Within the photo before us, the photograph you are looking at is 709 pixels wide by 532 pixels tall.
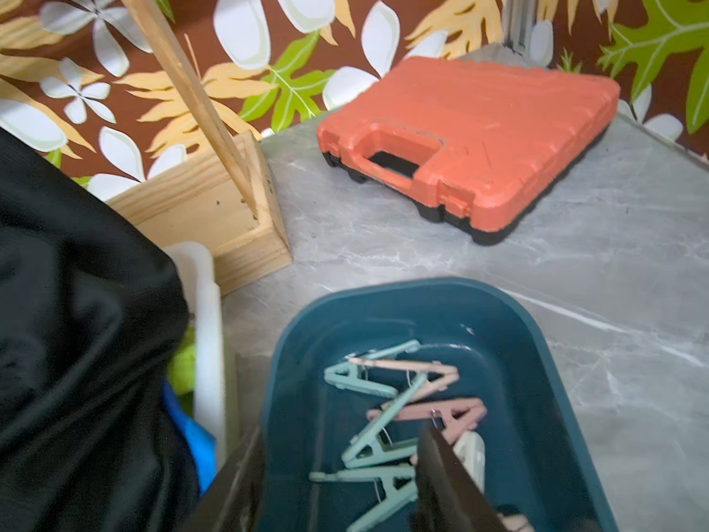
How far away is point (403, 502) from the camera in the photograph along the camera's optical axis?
19.0cm

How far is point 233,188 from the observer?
0.475 m

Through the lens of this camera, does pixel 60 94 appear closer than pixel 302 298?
No

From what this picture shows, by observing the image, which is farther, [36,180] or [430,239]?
[430,239]

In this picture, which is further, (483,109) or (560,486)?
(483,109)

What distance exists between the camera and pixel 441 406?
0.216 meters

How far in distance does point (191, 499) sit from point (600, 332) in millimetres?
270

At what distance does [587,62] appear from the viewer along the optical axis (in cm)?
46.6

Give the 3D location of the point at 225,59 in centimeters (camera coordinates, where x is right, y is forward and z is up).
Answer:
(-21.3, 50.2, 31.4)

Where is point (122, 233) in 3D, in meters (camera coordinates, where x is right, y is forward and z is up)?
(-0.124, 0.158, 0.016)

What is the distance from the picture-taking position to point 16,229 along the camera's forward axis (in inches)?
4.98

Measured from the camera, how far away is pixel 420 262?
312mm

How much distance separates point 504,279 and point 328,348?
0.159 metres

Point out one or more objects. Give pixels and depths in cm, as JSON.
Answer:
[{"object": "dark teal tray", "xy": [529, 341], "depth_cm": 18.3}, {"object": "clothespins", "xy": [369, 441], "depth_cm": 20.8}]

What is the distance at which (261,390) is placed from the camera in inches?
10.59

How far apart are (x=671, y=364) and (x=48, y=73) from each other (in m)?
0.797

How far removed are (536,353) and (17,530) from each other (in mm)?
236

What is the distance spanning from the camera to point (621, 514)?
17.8cm
